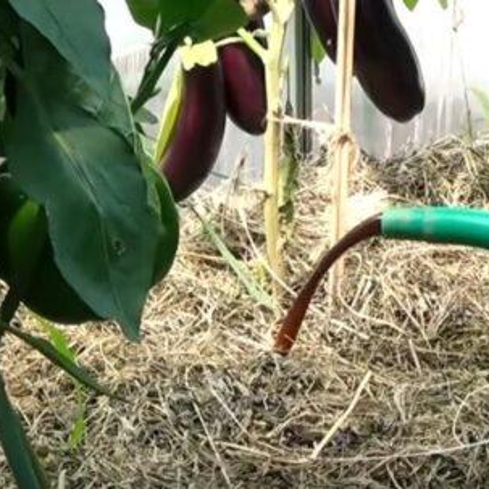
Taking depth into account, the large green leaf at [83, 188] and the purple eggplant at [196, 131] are 0.72 metres apart.
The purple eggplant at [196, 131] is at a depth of 1.70 metres.
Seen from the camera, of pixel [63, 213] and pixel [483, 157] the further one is pixel [483, 157].
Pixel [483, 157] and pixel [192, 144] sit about 0.34 metres from each other.
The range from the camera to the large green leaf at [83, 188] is 0.98 metres.
